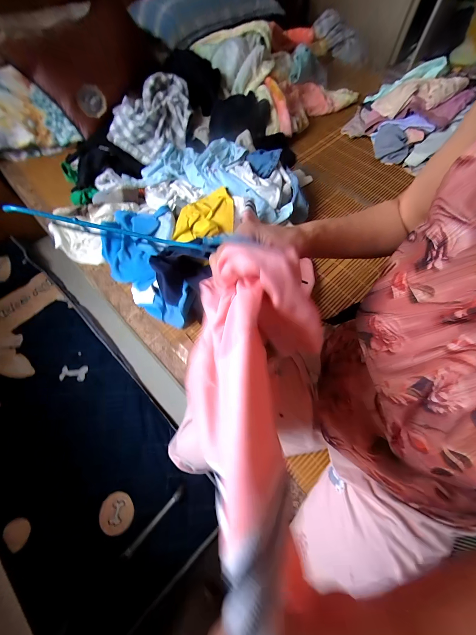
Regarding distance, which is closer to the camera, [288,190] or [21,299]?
[288,190]

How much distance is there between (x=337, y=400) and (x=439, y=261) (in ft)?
0.78

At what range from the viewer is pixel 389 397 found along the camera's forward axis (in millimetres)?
300

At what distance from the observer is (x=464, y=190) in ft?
0.67

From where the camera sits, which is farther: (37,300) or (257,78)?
(37,300)

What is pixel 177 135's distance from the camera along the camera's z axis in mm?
736

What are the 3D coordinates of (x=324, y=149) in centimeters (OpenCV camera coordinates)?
(29.9, -58.0, 85.5)

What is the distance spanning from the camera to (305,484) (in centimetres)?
47.7

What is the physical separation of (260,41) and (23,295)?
1.39 m

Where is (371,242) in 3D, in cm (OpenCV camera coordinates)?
(18.7, -10.5, 34.5)

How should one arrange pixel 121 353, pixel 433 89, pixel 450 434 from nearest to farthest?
pixel 450 434, pixel 433 89, pixel 121 353

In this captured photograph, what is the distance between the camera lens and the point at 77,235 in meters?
0.65

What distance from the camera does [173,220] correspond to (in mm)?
635

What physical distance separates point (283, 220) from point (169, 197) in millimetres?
321

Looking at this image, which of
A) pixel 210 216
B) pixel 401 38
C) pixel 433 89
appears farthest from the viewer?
pixel 401 38

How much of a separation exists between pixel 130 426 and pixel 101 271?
596 millimetres

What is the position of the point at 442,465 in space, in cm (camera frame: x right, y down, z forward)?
(18.9, 13.6, 22.8)

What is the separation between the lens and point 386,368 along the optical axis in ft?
0.94

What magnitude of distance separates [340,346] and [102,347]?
3.257ft

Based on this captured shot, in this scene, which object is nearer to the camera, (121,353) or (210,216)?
(210,216)

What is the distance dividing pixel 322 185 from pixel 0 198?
1.25 m

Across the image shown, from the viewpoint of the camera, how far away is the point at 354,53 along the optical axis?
1382mm

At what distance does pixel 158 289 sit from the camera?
591 mm
